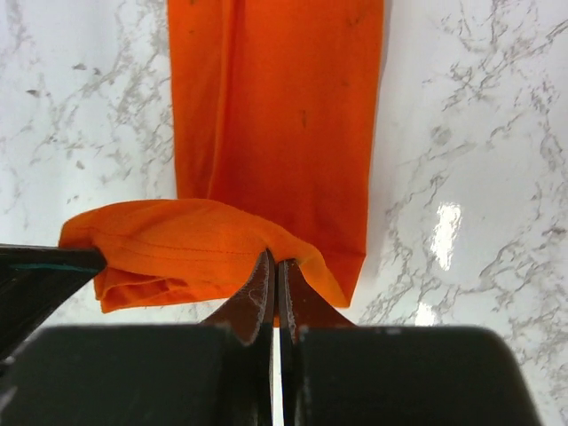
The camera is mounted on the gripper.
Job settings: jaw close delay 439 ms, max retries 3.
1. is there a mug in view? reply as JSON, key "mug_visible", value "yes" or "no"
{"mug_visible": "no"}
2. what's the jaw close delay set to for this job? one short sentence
The jaw close delay is 439 ms.
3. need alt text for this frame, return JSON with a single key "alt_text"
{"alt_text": "Dark gripper fingers at a folded orange cloth on a white and grey marbled surface"}
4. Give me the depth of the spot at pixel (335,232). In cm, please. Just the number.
26.1
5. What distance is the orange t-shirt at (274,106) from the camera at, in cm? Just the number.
25.4
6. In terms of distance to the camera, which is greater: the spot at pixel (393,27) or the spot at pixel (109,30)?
spot at pixel (109,30)
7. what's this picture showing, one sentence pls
A wrist or gripper camera looks down past dark gripper fingers at a folded piece of orange fabric lying on a white and grey marbled surface.
